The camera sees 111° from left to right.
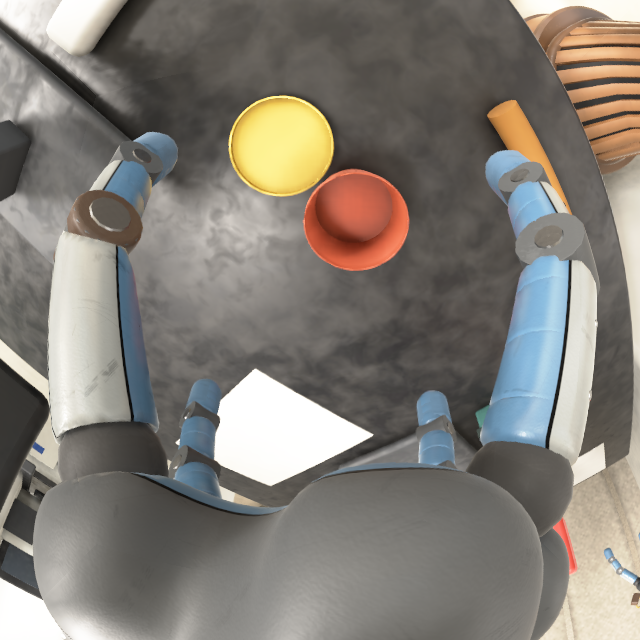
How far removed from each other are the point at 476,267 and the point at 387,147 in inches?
7.13

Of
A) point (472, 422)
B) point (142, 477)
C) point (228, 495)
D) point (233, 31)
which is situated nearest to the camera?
point (142, 477)

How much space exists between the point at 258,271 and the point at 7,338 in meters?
0.63

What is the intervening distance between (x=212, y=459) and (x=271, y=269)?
261 mm

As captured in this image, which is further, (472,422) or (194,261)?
(472,422)

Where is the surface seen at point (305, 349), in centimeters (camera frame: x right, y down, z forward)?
(-2.0, 4.1, 46.2)

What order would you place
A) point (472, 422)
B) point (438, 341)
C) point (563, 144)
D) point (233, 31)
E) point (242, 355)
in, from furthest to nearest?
point (472, 422), point (242, 355), point (438, 341), point (563, 144), point (233, 31)

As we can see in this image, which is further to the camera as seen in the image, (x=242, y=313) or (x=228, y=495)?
(x=228, y=495)

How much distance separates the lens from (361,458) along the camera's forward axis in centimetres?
61.7

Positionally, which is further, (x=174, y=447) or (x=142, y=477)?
(x=174, y=447)

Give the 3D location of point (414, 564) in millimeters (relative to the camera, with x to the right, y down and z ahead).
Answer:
(9, 22, 24)

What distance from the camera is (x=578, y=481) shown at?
2.664ft

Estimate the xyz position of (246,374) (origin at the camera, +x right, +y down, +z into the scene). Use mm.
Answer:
(-114, 84, 500)

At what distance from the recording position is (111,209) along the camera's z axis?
2.88 inches

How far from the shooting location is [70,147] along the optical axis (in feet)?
0.86

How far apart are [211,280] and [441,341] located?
32.1cm

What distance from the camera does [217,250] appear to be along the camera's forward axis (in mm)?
373

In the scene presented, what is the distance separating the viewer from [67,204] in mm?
306

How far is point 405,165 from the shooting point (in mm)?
305

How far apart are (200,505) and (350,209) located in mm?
329

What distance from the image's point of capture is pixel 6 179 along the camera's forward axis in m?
0.25

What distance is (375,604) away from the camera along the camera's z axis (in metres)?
0.02

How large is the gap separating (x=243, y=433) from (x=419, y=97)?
1.974 ft
